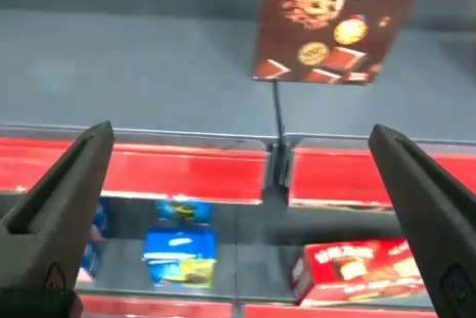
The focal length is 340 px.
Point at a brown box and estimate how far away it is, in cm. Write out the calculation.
Location: (336, 4)
Endpoints: (260, 21), (401, 21)
Size in the image = 401 - 260 = 141 px
Actual size: about 8.7 cm
Distance = focal length * actual size / size in the image = 340 * 8.7 / 141 = 21.0 cm
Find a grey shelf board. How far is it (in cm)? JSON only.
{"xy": [429, 97], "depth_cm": 24.1}
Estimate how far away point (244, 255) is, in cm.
57.3
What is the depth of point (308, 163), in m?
0.214
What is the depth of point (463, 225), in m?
0.079
